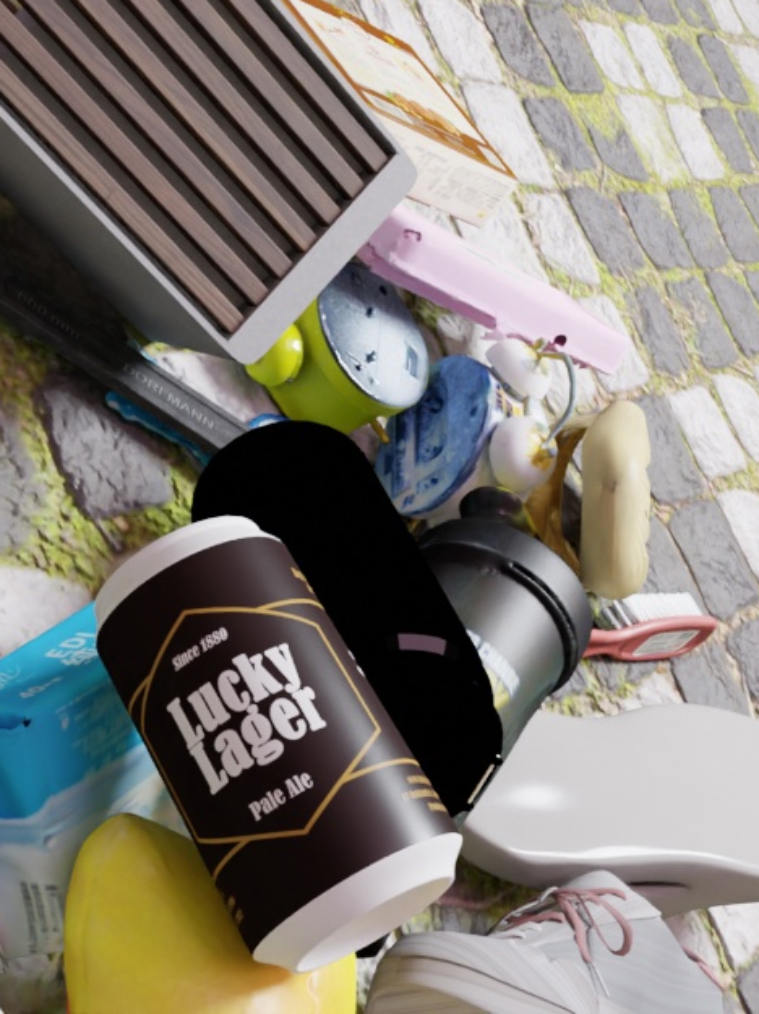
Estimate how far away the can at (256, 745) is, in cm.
46.4
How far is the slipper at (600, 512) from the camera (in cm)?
80.5
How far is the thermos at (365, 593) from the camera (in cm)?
58.5
